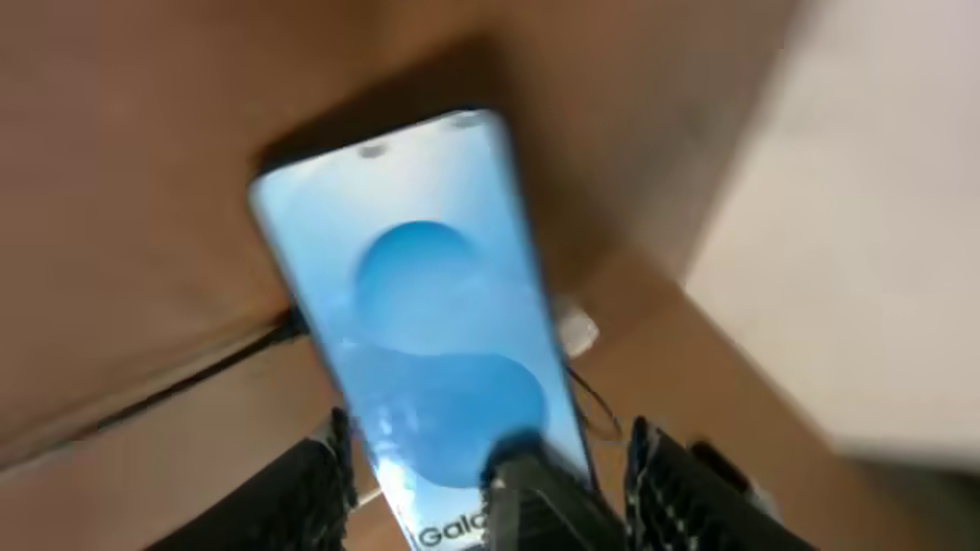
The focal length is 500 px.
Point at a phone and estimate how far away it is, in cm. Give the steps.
Location: (392, 222)
Endpoints: (331, 371), (547, 301)
Size in pixels = √((547 - 331)² + (371 - 301)²) = 227 px
Real size ≈ 7.6 cm
Depth = focal length × real size / size in pixels = 500 × 7.6 / 227 = 16.7 cm
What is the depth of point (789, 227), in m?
0.511
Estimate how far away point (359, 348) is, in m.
0.163
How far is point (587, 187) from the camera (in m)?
0.300
